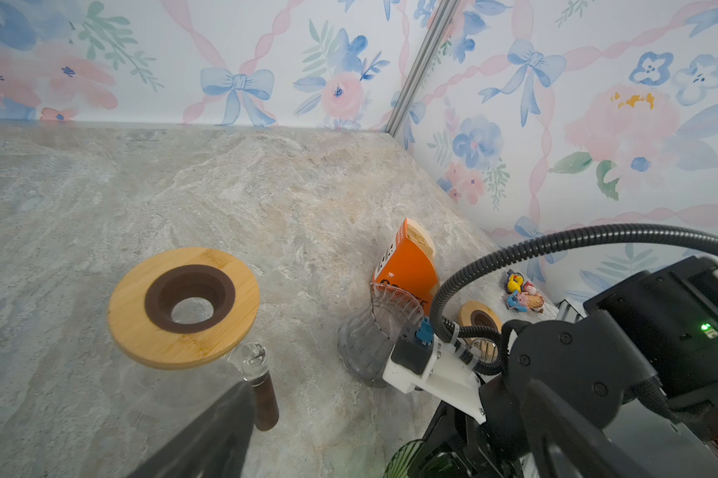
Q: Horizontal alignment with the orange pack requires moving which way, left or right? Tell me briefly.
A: Right, that's it.
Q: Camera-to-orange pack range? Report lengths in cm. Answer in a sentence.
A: The camera is 44.6 centimetres from the orange pack.
